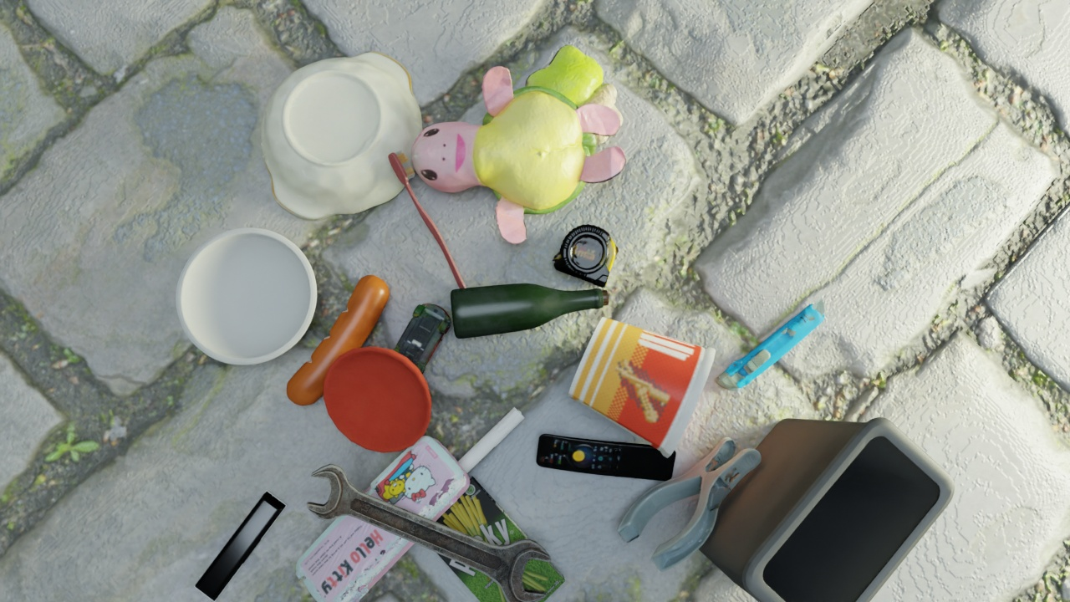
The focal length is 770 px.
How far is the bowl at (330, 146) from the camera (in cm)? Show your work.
Opposite edges: (340, 57), (339, 215)
True size parallel to the image plane ≈ 17.8 cm
Size in pixels = √((340 − 339)² + (215 − 57)²) = 158 px
Depth = focal length × true size / size in pixels = 770 × 17.8 / 158 = 86.7 cm
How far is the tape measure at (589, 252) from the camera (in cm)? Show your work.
Opposite edges: (561, 242), (613, 263)
True size parallel to the image plane ≈ 6.4 cm
Size in pixels = √((613 − 561)² + (263 − 242)²) = 56 px
Depth = focal length × true size / size in pixels = 770 × 6.4 / 56 = 88.0 cm
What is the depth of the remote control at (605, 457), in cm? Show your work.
Opposite edges: (536, 451), (674, 466)
True size parallel to the image plane ≈ 15.3 cm
Size in pixels = √((674 − 536)² + (466 − 451)²) = 139 px
Depth = focal length × true size / size in pixels = 770 × 15.3 / 139 = 84.8 cm
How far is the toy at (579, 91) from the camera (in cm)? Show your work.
Opposite edges: (531, 73), (607, 140)
True size parallel to the image plane ≈ 11.7 cm
Size in pixels = √((607 − 531)² + (140 − 73)²) = 101 px
Depth = focal length × true size / size in pixels = 770 × 11.7 / 101 = 89.2 cm
